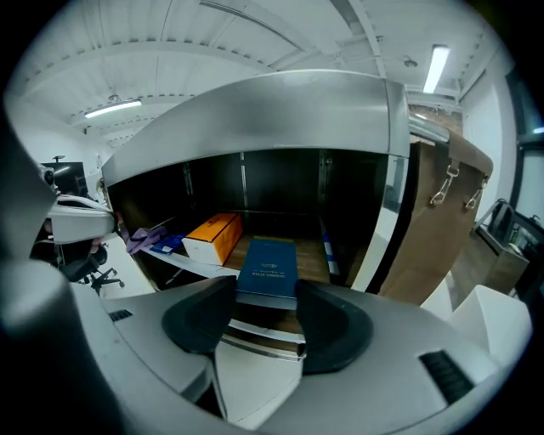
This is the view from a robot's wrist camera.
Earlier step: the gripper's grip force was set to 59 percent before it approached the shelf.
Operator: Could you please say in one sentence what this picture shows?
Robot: A wide-angle view from a gripper shows a dark blue, book-like item between its two black fingers, in front of an open shelf compartment.
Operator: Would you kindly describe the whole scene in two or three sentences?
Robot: The gripper is facing an open, dark-backed compartment with a pale metal front panel, where an orange and white box and some purple material sit on the shelf. A brown item with metal clips hangs to the right of the compartment. Around it is a bright indoor room with a white ceiling, strip lights and an office chair on the left.
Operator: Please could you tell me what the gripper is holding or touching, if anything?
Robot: A dark blue, book-like item
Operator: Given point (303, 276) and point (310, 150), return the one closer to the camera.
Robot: Point (303, 276).
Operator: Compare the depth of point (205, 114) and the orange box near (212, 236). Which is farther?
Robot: The orange box near (212, 236).
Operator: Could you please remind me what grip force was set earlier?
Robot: The grip force was set to 59 percent.
